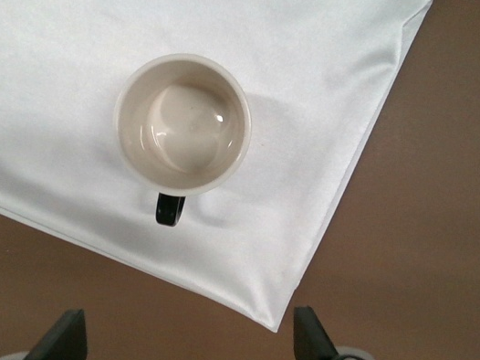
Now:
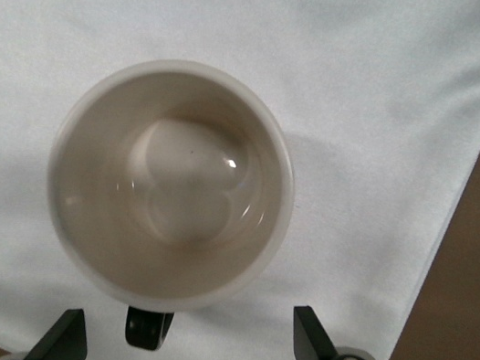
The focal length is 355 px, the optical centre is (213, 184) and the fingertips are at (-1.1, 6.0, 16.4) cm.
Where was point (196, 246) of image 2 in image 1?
[195, 171]
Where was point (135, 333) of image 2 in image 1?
[162, 216]
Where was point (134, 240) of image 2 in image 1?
[156, 165]
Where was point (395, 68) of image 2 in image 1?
[328, 51]
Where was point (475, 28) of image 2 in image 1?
[378, 25]
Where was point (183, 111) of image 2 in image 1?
[186, 81]
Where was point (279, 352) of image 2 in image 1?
[249, 240]
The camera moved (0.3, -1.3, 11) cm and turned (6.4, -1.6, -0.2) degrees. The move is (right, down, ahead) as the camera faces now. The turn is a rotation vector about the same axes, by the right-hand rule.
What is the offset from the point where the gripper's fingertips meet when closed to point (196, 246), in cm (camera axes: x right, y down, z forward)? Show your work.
Match in image 1: (195, 171)
Lens distortion: small
Without the rotation = (195, 171) rotated by (-6.4, 1.6, 0.2) degrees = (205, 211)
Shift in y = 211 − 246 = -35 px
Pixels from centre = 211 − 184 = 27 px
Depth = (focal length × move down − pixels from centre × move ahead) / shift = (355 × (-1.3) − 27 × 11) / (-35) = (-461.5 − 297) / (-35) = -758.5 / (-35) = 21.7 cm
Right of the camera = (x − centre x) × depth / focal length = (196 − 213) × 21.7 / 355 = -1.0 cm
Down from the camera = (y − centre y) × depth / focal length = (246 − 184) × 21.7 / 355 = 3.8 cm
Offset = (right, down, depth) − fingertips = (-1.0, 3.8, 21.7) − (-1.1, 6.0, 16.4) = (0.1, -2.2, 5.3) cm
Would the fingertips close on that exact spot? no
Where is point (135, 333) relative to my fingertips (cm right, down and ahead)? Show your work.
Match in image 1: (162, 216)
Lens distortion: small
Without the rotation = (162, 216) rotated by (-6.4, 1.6, 0.2) degrees = (171, 256)
Shift in y = 256 − 333 = -77 px
Pixels from centre = 256 − 184 = 72 px
Depth = (focal length × move down − pixels from centre × move ahead) / shift = (355 × (-1.3) − 72 × 11) / (-77) = (-461.5 − 792) / (-77) = -1253.5 / (-77) = 16.3 cm
Right of the camera = (x − centre x) × depth / focal length = (135 − 213) × 16.3 / 355 = -3.6 cm
Down from the camera = (y − centre y) × depth / focal length = (333 − 184) × 16.3 / 355 = 6.8 cm
Offset = (right, down, depth) − fingertips = (-3.6, 6.8, 16.3) − (-1.1, 6.0, 16.4) = (-2.5, 0.8, -0.1) cm
Would the fingertips close on that exact spot? maybe
